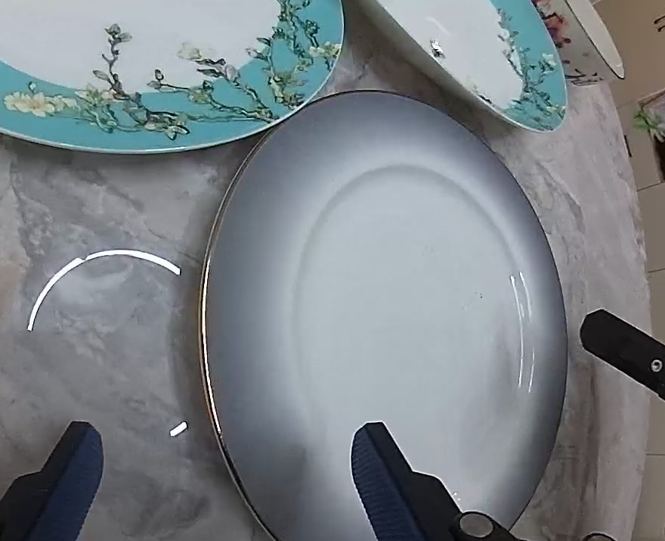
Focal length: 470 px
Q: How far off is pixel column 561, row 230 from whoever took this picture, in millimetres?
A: 289 millimetres
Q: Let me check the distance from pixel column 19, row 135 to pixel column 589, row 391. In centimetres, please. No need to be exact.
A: 34 centimetres
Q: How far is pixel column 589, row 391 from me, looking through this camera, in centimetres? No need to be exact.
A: 28 centimetres
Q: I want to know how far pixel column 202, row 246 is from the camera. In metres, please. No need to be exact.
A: 0.15 metres
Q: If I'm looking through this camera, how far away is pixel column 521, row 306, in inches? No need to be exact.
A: 9 inches
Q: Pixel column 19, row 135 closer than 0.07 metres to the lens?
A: no
